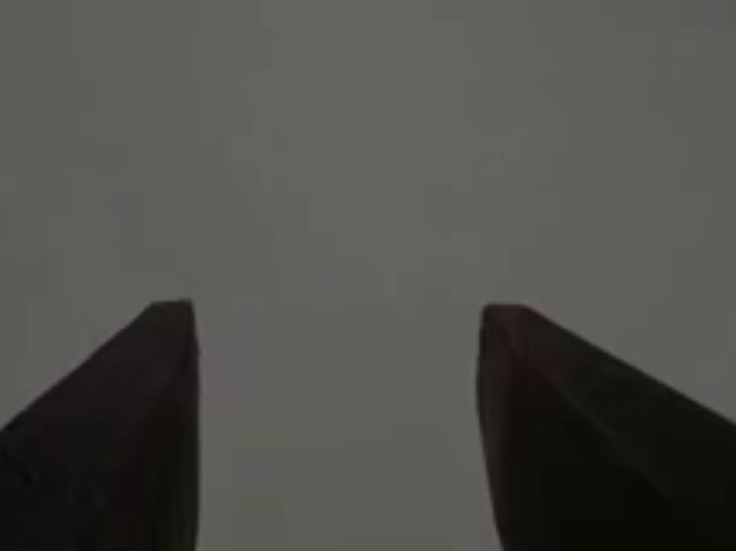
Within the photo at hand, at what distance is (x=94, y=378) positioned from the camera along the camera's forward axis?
3.37 inches

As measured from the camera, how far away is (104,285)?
1.140 feet

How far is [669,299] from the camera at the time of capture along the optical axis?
0.942 feet

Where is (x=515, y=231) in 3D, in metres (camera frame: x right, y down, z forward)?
(0.037, -0.012, 0.294)

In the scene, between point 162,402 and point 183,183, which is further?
point 183,183

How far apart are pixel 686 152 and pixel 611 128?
0.059ft

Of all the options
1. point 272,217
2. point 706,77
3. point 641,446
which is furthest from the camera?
point 272,217

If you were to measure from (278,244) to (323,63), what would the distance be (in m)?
0.055

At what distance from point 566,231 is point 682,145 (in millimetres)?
36

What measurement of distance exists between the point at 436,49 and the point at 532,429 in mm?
203

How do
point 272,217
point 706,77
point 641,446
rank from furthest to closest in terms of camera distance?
point 272,217 → point 706,77 → point 641,446

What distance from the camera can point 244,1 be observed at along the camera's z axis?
29.8cm

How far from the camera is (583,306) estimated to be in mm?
295

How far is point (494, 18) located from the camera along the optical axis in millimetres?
277

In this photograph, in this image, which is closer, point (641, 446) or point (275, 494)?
point (641, 446)

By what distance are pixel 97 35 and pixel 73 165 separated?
0.043 metres

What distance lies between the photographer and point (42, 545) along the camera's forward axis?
62 millimetres

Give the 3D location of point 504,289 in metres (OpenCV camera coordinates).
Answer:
(0.035, 0.003, 0.301)

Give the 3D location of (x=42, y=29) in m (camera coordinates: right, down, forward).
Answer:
(-0.099, -0.074, 0.324)

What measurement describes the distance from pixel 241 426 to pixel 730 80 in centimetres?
17.3

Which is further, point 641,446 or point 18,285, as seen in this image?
point 18,285

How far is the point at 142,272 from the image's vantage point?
0.340 metres

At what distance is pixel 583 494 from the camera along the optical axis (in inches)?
3.36
